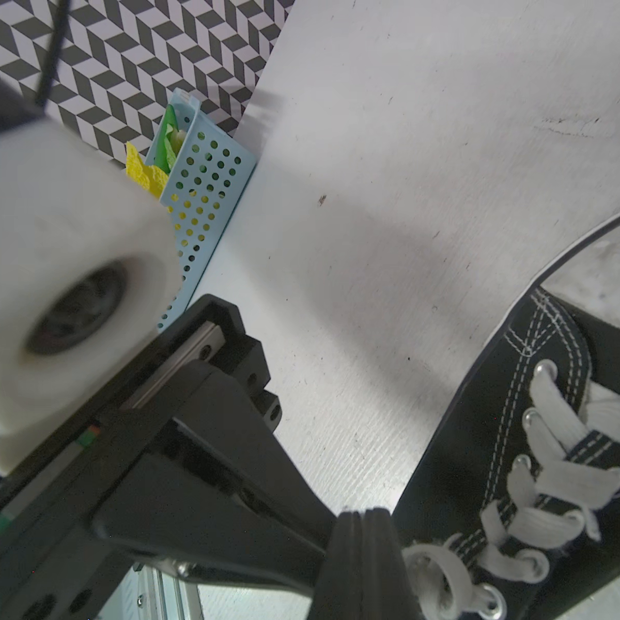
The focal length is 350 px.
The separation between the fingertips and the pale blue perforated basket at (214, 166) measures 0.395 m.
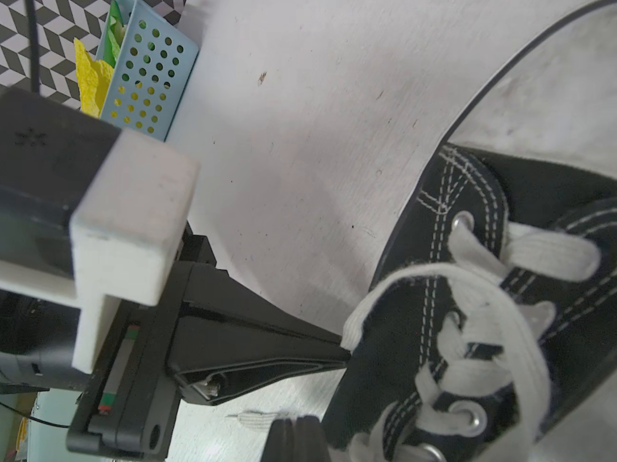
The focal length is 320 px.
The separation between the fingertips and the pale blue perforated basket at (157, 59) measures 0.401 m.
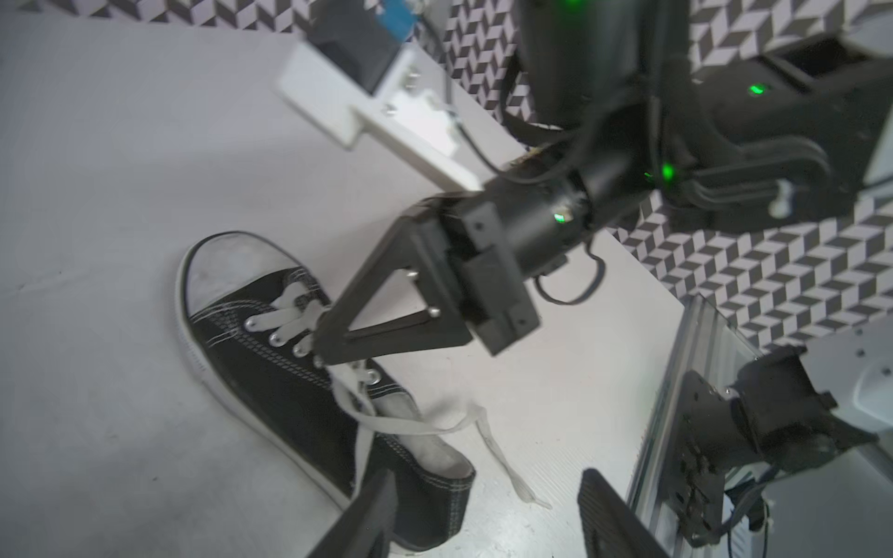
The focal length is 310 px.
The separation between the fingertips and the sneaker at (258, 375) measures 0.175 m.
